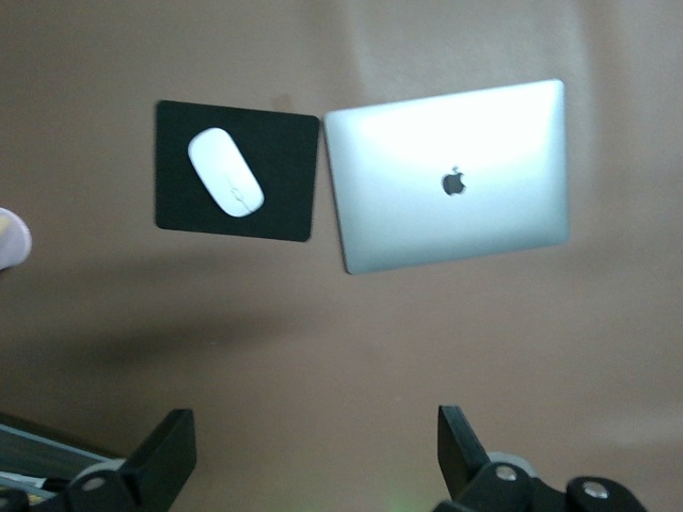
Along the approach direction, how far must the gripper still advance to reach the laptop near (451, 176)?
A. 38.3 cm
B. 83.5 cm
A

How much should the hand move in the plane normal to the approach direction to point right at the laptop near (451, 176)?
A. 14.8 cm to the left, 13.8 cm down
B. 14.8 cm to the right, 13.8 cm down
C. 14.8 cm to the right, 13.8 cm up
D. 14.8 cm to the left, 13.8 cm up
C

